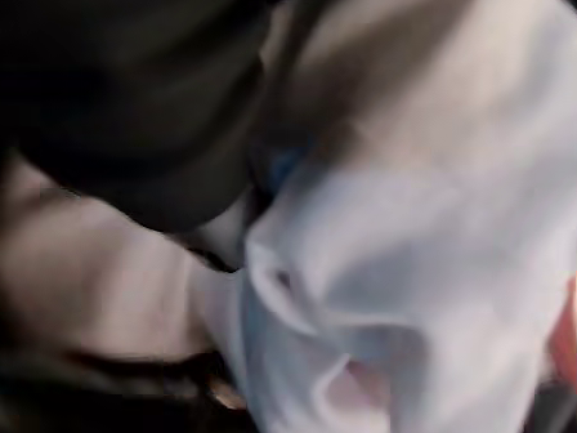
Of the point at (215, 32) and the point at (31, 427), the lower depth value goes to the point at (215, 32).
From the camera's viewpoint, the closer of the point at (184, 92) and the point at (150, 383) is the point at (184, 92).
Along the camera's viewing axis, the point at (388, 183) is 7.9cm out.
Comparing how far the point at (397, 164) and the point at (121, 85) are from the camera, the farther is the point at (397, 164).
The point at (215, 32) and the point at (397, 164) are 4.0cm apart.
